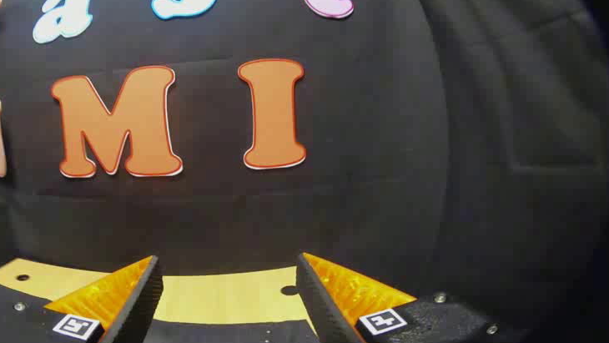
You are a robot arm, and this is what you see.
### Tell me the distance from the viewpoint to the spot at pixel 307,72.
Approximately 26.2 in.

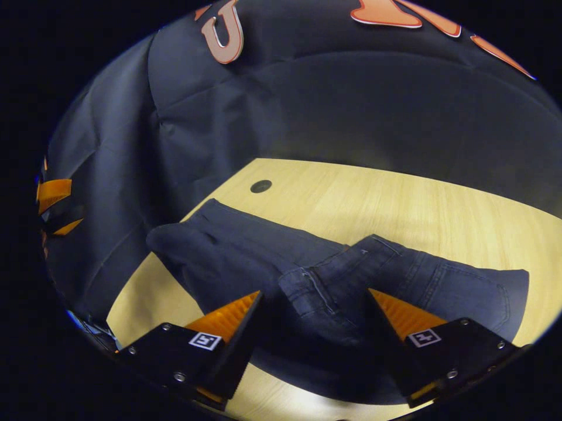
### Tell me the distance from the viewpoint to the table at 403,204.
Approximately 10.0 in.

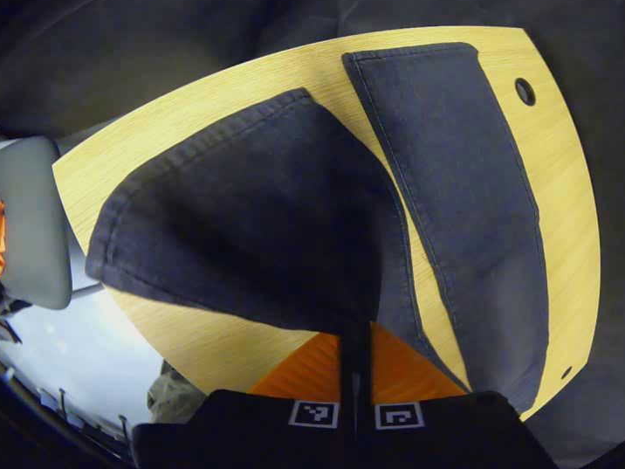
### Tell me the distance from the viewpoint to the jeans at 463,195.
Approximately 11.9 in.

